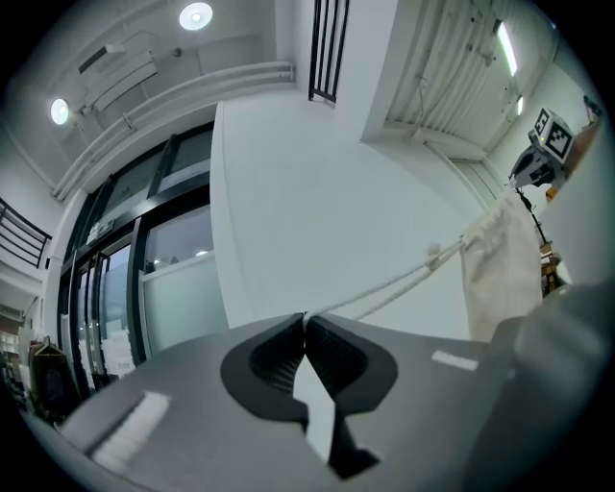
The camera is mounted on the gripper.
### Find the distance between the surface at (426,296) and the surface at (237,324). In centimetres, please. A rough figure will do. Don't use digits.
Eighty centimetres

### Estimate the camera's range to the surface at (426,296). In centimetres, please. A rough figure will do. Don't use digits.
Fifty-three centimetres

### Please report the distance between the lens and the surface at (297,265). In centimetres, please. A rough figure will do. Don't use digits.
Fifty-seven centimetres

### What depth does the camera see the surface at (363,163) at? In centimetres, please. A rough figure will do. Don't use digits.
Eighty-eight centimetres

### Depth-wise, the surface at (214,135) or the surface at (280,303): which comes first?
The surface at (280,303)

